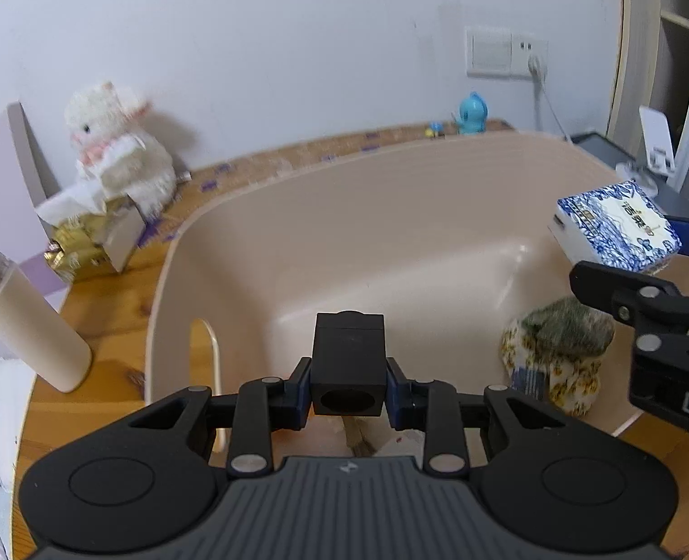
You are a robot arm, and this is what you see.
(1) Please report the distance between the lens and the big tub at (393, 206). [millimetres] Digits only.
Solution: 239
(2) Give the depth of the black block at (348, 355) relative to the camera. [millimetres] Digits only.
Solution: 135
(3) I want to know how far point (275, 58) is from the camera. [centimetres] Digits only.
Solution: 41.7
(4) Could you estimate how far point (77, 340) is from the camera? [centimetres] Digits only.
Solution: 25.6
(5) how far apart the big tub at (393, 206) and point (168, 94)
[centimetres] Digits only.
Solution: 43.2
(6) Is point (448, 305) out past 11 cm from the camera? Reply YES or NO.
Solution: YES
